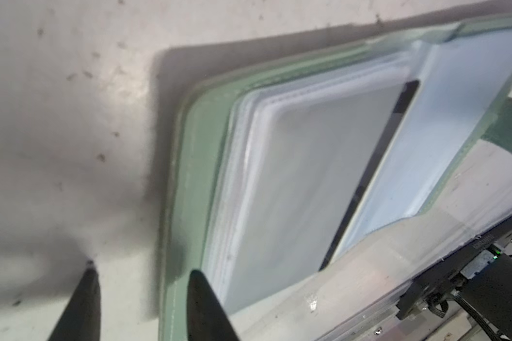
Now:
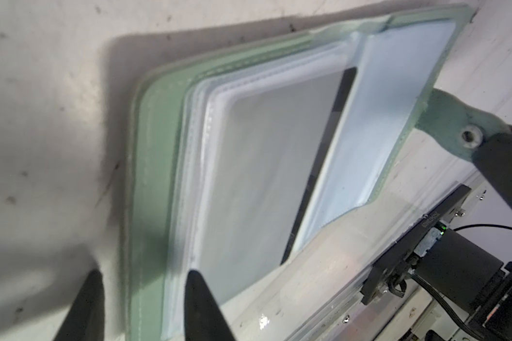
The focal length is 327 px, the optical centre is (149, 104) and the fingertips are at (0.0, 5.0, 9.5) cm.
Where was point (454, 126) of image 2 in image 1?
out of view
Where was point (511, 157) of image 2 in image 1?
out of view
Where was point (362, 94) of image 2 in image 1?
[421, 105]
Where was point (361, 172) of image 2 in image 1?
[414, 183]
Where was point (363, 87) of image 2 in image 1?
[423, 98]
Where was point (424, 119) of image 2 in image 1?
[494, 131]
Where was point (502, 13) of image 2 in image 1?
out of view
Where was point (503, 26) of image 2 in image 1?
out of view
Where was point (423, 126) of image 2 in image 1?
[493, 138]
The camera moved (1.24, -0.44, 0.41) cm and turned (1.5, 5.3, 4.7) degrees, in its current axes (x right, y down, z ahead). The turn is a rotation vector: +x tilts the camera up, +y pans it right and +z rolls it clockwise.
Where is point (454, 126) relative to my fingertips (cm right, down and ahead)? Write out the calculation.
Same point in image 1: out of view, so can't triangulate
Estimated depth: about 14.7 cm
Right of the camera = (x - centre x) * depth / focal length = (454 - 149) * 14.7 / 327 = 13.7 cm
Down from the camera = (y - centre y) * depth / focal length = (126 - 104) * 14.7 / 327 = 1.0 cm
From the fingertips = (right, down, depth) - fingertips = (13.7, 1.0, 14.7) - (0.0, 5.0, 9.5) = (13.7, -4.0, 5.2) cm
Between the fingers? no
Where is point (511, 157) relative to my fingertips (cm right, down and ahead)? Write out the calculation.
Same point in image 1: out of view, so can't triangulate
Estimated depth: about 13.0 cm
Right of the camera: about 14.5 cm
Down from the camera: about 2.0 cm
From the fingertips = (right, down, depth) - fingertips = (14.5, 2.0, 13.0) - (0.0, 5.0, 9.5) = (14.5, -3.0, 3.5) cm
Between the fingers? no
